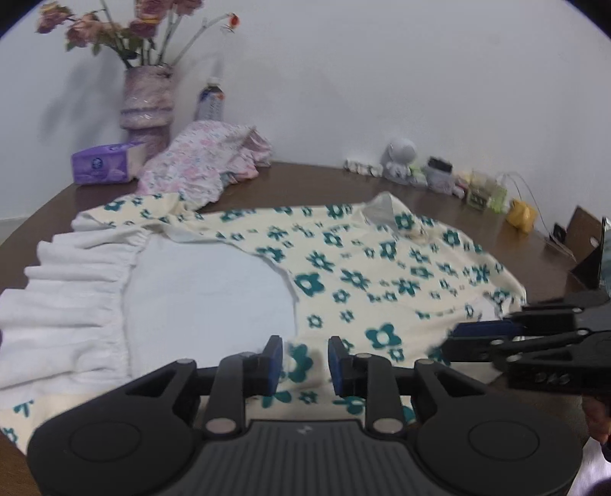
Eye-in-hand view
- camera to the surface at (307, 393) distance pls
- 16.5 centimeters
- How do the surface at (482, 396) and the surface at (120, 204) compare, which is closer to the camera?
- the surface at (482, 396)
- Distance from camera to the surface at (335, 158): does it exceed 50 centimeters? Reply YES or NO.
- YES
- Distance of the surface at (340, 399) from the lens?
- 16.5 centimeters
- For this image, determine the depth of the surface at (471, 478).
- 3.8 centimeters
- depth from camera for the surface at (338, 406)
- 16.0 centimeters
